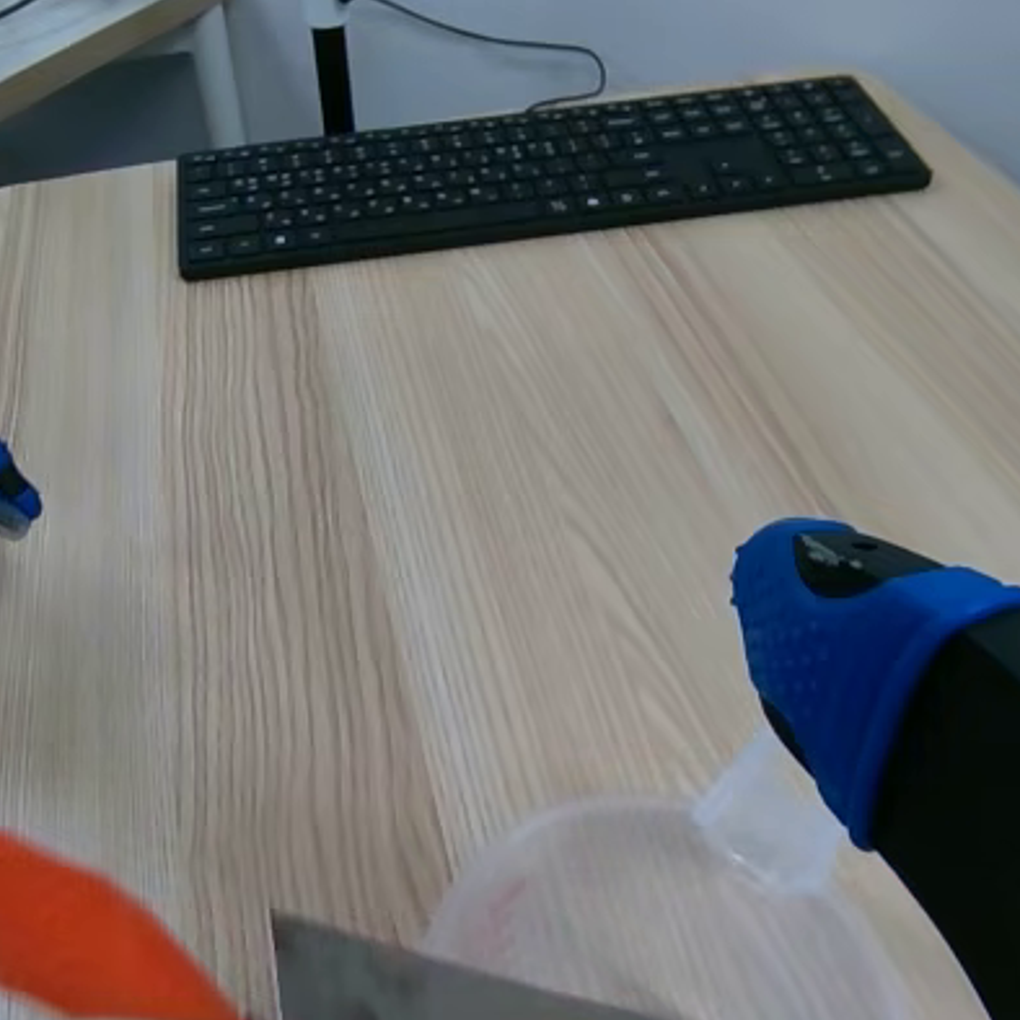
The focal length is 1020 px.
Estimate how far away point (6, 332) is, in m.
0.52
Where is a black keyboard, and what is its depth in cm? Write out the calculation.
Pixel: (744, 148)
Endpoints: (178, 218), (893, 129)
Apparent size = sqrt((893 - 178)^2 + (218 - 129)^2) = 721 px
Physical size: about 41.2 cm
Depth = focal length * physical size / apparent size = 1020 * 41.2 / 721 = 58.3 cm
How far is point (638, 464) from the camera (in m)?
0.42
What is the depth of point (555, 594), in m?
0.38
